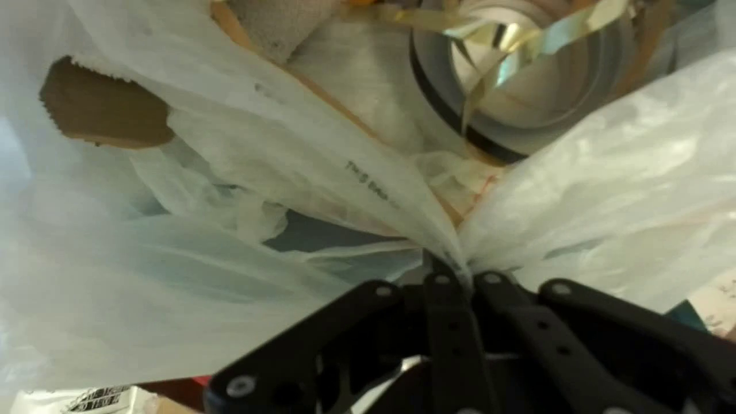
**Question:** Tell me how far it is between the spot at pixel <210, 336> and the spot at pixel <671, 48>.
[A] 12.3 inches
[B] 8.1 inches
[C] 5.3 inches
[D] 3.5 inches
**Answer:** B

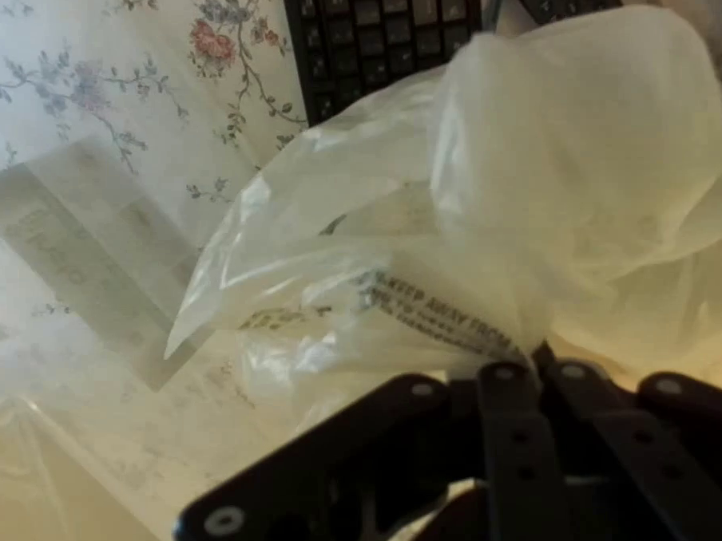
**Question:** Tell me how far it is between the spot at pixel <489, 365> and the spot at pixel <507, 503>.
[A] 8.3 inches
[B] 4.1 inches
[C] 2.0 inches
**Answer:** C

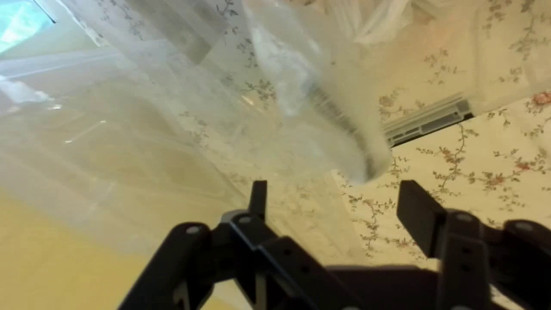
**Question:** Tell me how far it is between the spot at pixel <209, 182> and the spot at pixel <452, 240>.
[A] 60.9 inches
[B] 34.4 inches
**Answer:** B

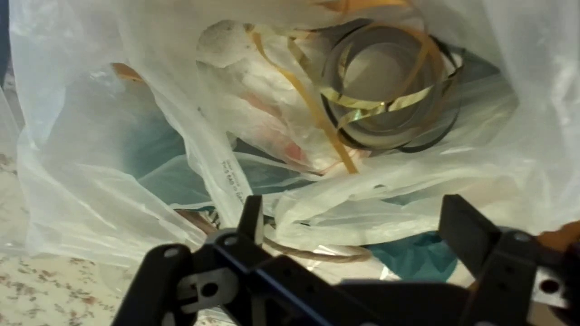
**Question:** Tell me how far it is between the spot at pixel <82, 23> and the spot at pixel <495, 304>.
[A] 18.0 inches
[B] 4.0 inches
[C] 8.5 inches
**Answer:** C

